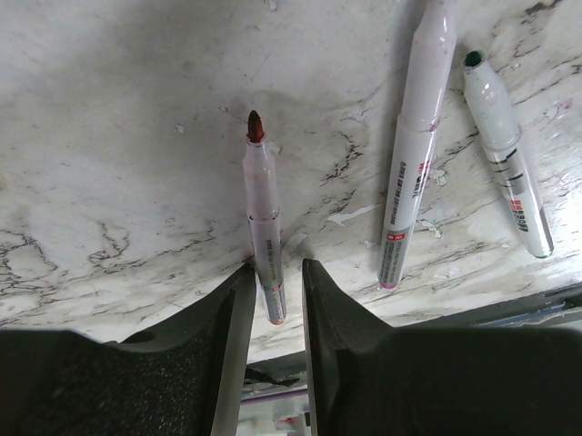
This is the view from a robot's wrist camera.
What's the distance to the green-tipped pen seen at [505, 154] from the camera position? 4 in
What's the camera's distance to the red-tipped pen seen at [262, 218]? 4 in
So which is further, the point at [398, 199] or the point at [501, 103]? the point at [398, 199]
Distance, the green-tipped pen seen at [505, 154] to the point at [503, 215]? 2 in
depth from camera for the point at [550, 312] 11 in
Please compare the point at [217, 251] and the point at [344, 189] and say which is nearer to the camera. the point at [344, 189]
Give an estimate of the distance between the point at [398, 199] and the point at [217, 251]. 3 in
Quick one: depth of the point at [503, 215]? 6 in
